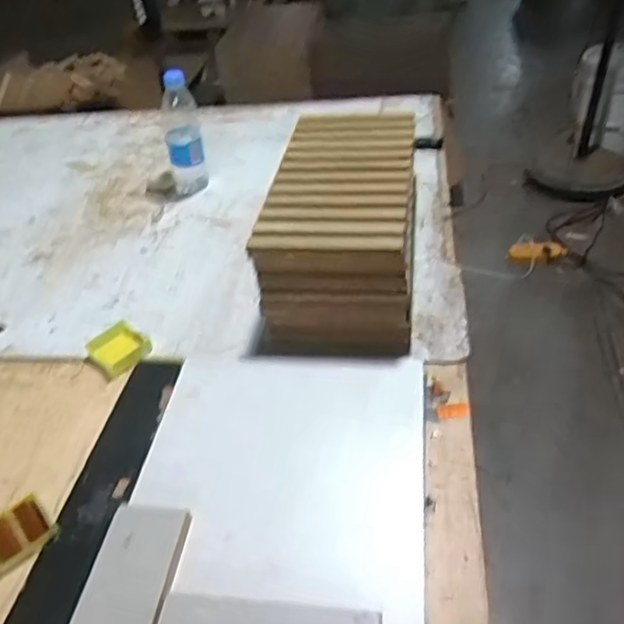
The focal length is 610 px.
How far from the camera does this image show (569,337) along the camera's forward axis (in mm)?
1833

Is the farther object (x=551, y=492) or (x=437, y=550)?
(x=551, y=492)

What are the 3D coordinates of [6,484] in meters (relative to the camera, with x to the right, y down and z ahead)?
(-0.338, 0.191, 0.676)

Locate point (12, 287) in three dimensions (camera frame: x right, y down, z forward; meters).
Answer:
(-0.468, -0.038, 0.953)

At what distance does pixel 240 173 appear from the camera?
1.23 meters

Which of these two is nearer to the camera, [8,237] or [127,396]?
[127,396]

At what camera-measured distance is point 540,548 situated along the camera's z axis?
1342 mm

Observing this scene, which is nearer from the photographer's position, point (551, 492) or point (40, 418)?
point (40, 418)

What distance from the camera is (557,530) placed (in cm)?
139.8

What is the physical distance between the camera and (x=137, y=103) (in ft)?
7.57

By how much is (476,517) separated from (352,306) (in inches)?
10.84

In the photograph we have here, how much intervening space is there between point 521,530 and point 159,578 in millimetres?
1100

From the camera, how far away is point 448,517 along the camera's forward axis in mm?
602

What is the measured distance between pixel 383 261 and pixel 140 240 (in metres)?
0.48

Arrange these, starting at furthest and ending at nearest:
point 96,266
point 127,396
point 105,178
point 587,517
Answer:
1. point 587,517
2. point 105,178
3. point 96,266
4. point 127,396

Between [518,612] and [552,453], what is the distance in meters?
0.51

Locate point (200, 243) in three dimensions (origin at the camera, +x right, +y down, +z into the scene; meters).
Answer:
(-0.182, -0.112, 0.994)

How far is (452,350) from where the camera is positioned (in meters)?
0.77

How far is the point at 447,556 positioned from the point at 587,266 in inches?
76.18

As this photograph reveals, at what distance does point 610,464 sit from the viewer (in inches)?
60.97

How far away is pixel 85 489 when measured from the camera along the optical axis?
26.27 inches

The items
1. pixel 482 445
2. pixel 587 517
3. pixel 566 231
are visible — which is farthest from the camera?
pixel 566 231

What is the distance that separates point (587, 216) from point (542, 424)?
108.8 centimetres
